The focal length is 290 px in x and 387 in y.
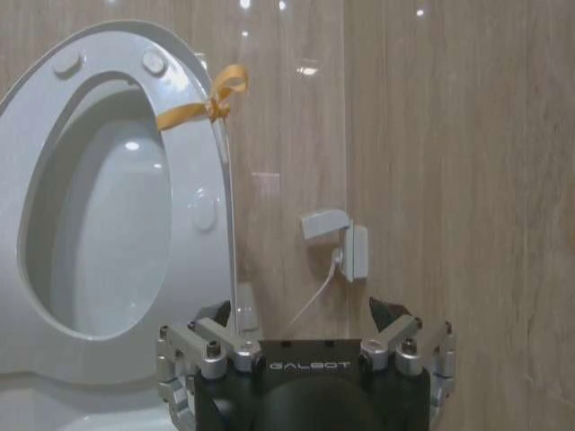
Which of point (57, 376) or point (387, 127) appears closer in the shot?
point (57, 376)

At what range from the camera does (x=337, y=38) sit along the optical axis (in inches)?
31.61

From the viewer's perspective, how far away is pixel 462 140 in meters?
0.416

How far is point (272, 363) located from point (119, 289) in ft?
1.364

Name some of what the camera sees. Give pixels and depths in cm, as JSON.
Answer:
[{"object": "raised lid", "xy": [202, 143], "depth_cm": 42.9}]

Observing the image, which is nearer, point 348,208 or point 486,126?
point 486,126

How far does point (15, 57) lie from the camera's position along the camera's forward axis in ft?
2.361

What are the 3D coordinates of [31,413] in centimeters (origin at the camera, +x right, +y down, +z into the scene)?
(-34.3, 19.4, 37.9)

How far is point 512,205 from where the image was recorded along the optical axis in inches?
13.32

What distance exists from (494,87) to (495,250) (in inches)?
6.02

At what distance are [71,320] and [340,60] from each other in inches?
29.12

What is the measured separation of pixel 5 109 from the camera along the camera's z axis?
419 millimetres

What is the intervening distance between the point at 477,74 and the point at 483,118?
46mm

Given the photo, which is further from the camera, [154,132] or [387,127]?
[387,127]

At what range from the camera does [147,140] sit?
484mm

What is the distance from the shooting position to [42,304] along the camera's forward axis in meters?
0.396

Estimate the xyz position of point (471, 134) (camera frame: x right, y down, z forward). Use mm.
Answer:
(249, -87, 398)

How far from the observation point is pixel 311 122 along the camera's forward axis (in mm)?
783
